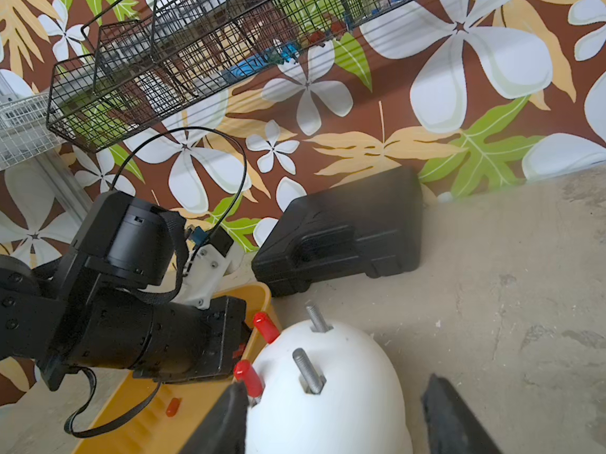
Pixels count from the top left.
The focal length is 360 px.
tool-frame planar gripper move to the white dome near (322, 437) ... left 8 mm and down 120 mm
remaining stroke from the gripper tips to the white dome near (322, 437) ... 64 mm
